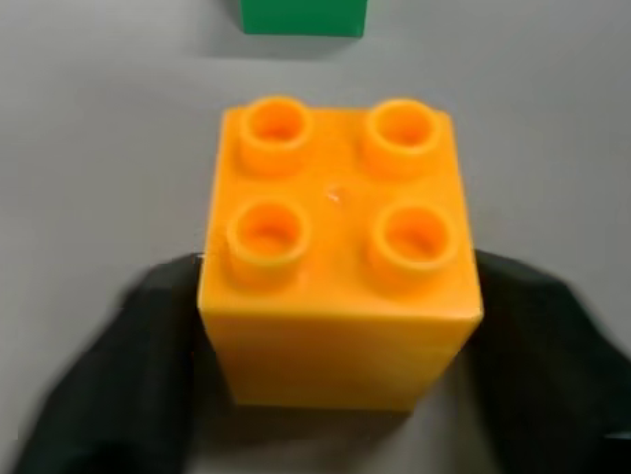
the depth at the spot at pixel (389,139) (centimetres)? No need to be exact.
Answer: 8 cm
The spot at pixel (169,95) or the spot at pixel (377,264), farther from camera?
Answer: the spot at pixel (169,95)
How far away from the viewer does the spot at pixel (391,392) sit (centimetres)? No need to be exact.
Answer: 8 cm
